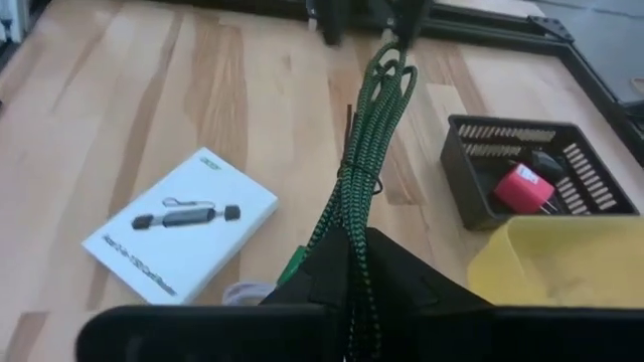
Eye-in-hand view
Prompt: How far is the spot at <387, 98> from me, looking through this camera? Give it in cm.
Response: Approximately 13.9 cm.

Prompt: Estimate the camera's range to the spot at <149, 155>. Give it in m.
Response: 0.289 m, roughly.

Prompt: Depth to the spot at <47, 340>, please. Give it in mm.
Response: That's 202 mm.

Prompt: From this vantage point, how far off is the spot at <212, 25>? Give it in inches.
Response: It's about 16.3 in away.

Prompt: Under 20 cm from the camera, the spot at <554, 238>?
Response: no

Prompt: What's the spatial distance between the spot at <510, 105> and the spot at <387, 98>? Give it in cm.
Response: That's roughly 38.0 cm.

